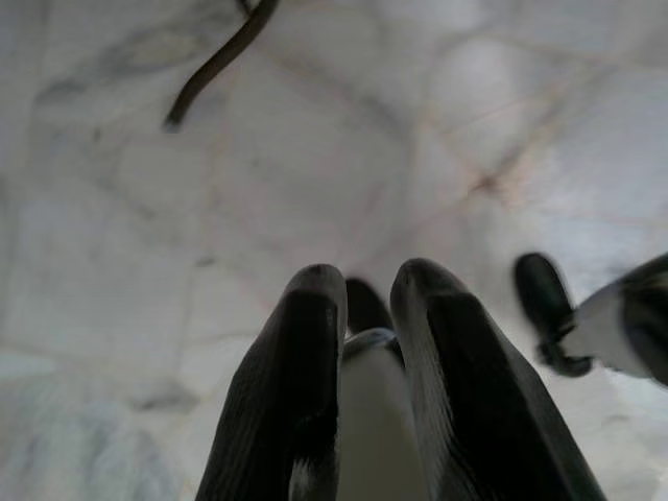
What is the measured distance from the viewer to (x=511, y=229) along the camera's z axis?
2.118 ft

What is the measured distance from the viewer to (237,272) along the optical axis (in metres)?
0.68

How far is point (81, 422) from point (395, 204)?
640mm

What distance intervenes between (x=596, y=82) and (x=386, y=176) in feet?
1.13

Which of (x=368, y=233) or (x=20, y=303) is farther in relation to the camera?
(x=20, y=303)

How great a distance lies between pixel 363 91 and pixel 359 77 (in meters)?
0.02

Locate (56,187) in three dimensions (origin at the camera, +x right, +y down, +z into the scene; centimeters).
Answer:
(-54.3, -12.1, 81.3)

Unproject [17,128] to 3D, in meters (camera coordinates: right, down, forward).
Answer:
(-0.648, -0.245, 0.852)

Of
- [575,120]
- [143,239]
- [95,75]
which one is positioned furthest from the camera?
[95,75]

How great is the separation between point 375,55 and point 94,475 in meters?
0.83

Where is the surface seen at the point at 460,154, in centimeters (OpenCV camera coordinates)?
(19.0, -14.6, 64.9)

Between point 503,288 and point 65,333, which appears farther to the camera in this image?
point 65,333

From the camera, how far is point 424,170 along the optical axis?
65.4 centimetres

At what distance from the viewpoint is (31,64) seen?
863 mm

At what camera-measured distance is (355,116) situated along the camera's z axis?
2.173 ft

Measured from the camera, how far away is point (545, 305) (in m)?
0.61

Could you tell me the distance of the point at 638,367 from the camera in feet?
1.20

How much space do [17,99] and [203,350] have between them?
0.66 meters

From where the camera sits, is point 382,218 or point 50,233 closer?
point 382,218

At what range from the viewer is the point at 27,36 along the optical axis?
867 mm

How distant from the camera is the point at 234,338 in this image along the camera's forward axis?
0.68 metres

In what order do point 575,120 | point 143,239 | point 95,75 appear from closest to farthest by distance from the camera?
point 575,120 < point 143,239 < point 95,75

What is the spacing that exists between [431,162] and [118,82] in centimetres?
62.2
